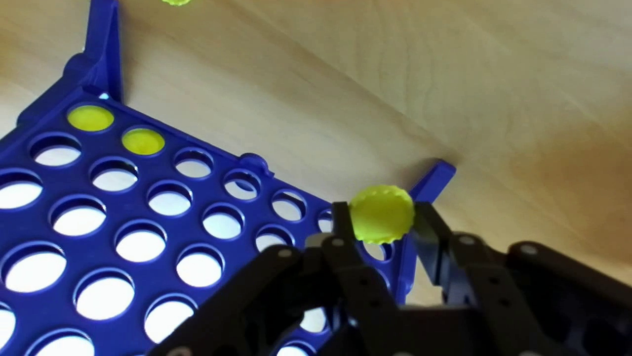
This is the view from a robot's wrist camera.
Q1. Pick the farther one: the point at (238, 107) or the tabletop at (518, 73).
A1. The point at (238, 107) is further.

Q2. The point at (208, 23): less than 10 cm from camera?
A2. no

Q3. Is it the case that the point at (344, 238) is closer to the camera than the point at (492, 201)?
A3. yes

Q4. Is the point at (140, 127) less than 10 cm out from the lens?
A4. no

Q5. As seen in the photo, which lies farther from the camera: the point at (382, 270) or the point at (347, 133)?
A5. The point at (347, 133) lies farther out.

